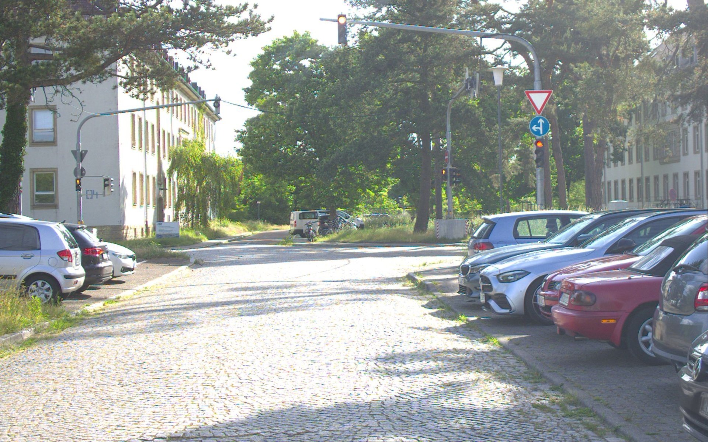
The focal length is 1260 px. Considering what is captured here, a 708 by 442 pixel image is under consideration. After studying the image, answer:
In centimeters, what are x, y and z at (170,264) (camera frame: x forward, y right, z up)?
(3820, -546, -145)

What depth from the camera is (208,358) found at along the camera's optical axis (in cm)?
1307

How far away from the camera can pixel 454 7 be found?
206 ft

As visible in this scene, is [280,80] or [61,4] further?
[280,80]

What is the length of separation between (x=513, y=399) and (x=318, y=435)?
97.3 inches

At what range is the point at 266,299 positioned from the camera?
878 inches

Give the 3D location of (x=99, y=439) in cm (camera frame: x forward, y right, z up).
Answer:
(856, -171, -150)

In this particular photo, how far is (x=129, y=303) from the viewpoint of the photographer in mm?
23316

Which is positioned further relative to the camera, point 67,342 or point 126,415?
point 67,342

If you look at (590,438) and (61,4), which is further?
(61,4)

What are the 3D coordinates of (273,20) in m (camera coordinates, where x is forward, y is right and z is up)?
(40.85, -2.51, 6.30)

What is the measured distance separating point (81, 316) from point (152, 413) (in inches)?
410

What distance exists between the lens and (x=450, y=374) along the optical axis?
1203cm

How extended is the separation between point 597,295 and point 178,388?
4164 mm

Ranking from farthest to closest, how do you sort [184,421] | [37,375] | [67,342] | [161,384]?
[67,342] → [37,375] → [161,384] → [184,421]

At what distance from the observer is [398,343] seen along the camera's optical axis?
1470cm

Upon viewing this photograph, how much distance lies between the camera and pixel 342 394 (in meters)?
10.6

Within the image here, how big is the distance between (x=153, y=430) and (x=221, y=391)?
1.96 m

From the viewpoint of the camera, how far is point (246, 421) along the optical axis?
366 inches

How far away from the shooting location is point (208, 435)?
8.71 m

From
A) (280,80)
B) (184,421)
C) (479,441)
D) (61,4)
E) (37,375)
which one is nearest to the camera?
(479,441)

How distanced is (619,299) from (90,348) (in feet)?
20.3

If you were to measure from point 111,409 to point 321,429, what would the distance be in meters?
1.95
